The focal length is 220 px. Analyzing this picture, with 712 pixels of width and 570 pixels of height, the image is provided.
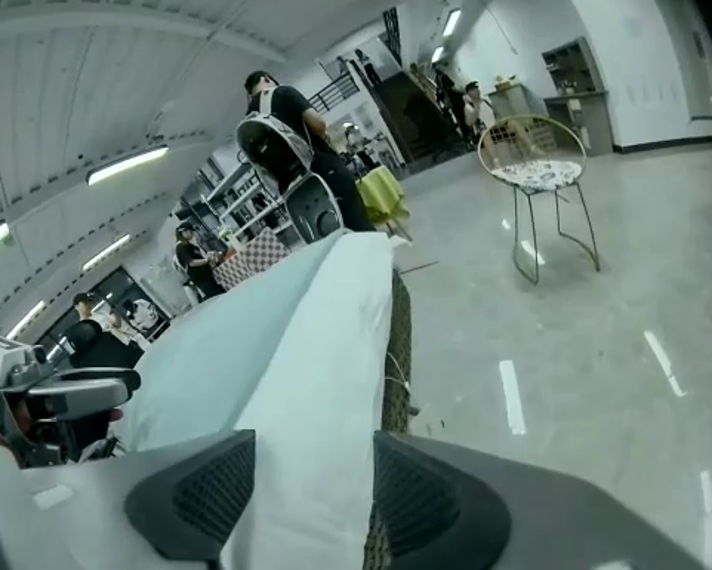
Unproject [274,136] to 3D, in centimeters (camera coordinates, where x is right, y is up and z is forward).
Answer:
(-41.4, 84.3, 111.2)

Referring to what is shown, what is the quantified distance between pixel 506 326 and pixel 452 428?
0.54 m

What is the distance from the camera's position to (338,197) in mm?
1277

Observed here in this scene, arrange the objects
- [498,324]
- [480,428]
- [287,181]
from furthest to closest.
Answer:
[287,181] → [498,324] → [480,428]

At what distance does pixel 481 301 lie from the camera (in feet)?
3.82

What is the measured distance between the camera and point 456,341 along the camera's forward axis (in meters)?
1.03

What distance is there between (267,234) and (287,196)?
1613 millimetres

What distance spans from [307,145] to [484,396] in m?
1.44

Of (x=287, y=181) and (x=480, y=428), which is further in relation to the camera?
(x=287, y=181)

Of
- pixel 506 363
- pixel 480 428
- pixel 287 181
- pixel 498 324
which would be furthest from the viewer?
pixel 287 181

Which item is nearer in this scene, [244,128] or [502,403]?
[502,403]

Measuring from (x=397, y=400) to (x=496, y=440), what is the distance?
684mm

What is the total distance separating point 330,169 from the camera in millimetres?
1243

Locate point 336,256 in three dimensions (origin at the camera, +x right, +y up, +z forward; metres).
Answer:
(-0.022, 0.033, 0.262)

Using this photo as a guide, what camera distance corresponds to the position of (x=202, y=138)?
3.12 m

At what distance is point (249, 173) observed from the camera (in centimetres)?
341.4

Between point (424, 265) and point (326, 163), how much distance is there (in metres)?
0.99

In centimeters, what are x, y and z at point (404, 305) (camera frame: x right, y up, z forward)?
(8.0, -3.2, 36.6)

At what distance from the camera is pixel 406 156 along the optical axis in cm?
483.7

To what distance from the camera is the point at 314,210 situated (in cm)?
131.0

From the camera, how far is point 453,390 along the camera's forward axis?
826 mm

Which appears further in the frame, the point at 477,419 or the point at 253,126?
the point at 253,126

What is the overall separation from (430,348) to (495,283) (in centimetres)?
55.2
